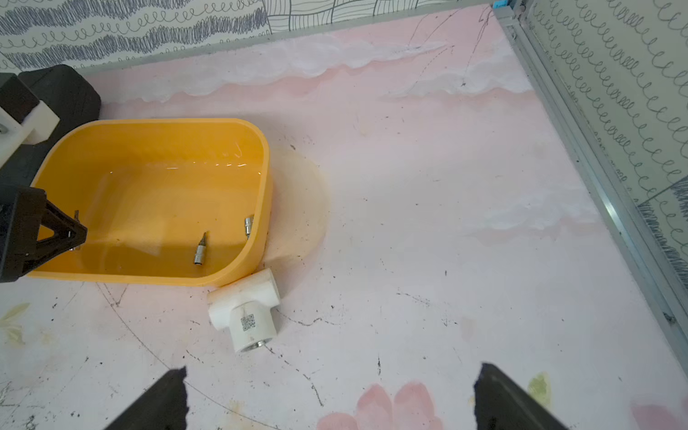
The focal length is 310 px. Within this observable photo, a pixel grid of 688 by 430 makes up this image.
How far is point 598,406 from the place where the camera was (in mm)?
263

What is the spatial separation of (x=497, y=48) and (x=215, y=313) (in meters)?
0.461

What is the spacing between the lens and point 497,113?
380 mm

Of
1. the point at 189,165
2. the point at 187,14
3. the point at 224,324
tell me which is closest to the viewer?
the point at 224,324

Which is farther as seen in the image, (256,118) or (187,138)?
(256,118)

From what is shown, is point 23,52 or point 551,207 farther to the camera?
point 23,52

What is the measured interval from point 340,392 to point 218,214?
21.2 cm

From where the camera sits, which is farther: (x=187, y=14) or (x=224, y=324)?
(x=187, y=14)

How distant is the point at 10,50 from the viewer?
433mm

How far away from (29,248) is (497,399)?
0.306 meters

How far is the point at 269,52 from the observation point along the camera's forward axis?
1.459 ft

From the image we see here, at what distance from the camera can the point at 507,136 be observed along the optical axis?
0.366 m

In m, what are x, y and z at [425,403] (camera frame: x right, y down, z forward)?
(0.068, 0.148, 0.266)

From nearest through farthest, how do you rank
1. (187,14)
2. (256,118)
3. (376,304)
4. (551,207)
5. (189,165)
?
(376,304) < (551,207) < (189,165) < (256,118) < (187,14)

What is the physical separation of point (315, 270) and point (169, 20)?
16.45 inches

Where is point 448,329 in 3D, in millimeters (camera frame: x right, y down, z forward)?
(94, 97, 288)

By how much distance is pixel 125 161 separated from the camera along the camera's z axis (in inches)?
14.13

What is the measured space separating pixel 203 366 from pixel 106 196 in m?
0.231

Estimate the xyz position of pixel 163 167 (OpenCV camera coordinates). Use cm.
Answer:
(-22.4, -5.5, 36.5)

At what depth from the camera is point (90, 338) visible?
11.63 inches

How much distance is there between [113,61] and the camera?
0.473 meters

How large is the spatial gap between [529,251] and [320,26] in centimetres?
41.5

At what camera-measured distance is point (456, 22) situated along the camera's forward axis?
0.449 m
